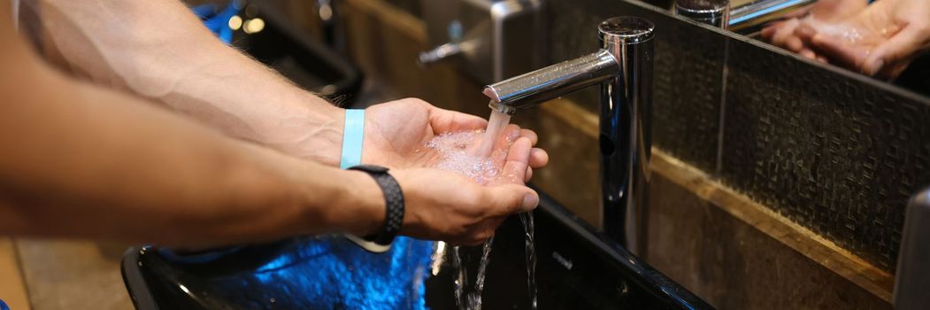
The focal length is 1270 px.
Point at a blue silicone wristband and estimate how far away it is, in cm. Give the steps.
Location: (352, 139)
Edges: (349, 166), (357, 109)
Size in pixels = sqrt((357 - 349)^2 + (166 - 109)^2) = 58 px
Physical size ≈ 5.4 cm
Depth = focal length * physical size / size in pixels = 1270 * 5.4 / 58 = 118.2 cm
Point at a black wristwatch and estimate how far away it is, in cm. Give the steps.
Location: (388, 203)
Edges: (380, 166), (393, 241)
Size in pixels = sqrt((393 - 380)^2 + (241 - 166)^2) = 76 px
Physical size ≈ 6.0 cm
Depth = focal length * physical size / size in pixels = 1270 * 6.0 / 76 = 100.3 cm
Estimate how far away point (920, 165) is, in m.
1.062
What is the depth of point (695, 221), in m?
1.310
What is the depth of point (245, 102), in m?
1.186
